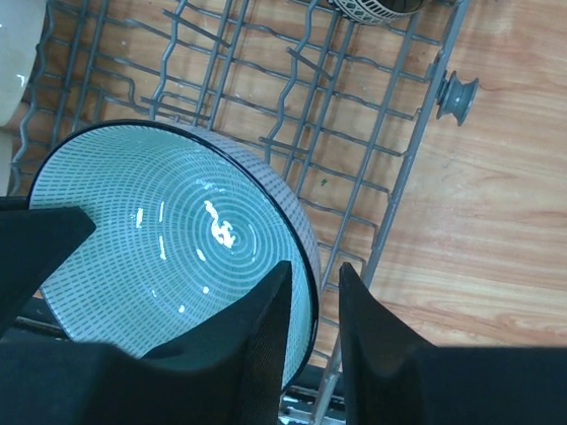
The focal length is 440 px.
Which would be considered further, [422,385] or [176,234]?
[176,234]

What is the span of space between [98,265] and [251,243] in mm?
63

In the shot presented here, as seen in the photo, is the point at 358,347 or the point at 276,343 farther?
the point at 276,343

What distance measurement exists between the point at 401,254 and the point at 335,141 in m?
0.104

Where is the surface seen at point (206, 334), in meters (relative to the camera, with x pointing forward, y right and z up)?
(0.086, -0.015, -0.024)

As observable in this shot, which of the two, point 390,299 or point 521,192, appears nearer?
point 521,192

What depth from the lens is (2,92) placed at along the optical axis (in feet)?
1.036

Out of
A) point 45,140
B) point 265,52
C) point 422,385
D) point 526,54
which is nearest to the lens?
point 422,385

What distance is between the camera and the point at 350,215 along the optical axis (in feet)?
1.125

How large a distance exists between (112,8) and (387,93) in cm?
23.8

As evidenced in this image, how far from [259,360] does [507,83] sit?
30.6 cm

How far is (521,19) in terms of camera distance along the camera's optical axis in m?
0.302

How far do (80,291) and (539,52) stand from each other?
0.329 meters

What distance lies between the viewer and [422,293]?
34.1cm

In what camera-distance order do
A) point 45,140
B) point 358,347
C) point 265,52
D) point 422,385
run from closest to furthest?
point 422,385, point 358,347, point 265,52, point 45,140

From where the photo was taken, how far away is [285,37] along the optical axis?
0.341 metres

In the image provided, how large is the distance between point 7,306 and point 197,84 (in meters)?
0.245

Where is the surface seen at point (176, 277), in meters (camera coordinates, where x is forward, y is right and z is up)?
(0.197, -0.046, -0.028)

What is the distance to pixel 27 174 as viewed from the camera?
40.4cm

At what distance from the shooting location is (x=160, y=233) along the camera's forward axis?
19.1 centimetres

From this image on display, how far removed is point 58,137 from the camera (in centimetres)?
39.9

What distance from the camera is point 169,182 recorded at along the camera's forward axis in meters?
0.176

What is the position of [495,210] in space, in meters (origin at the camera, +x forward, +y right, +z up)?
(0.322, 0.164, 0.002)
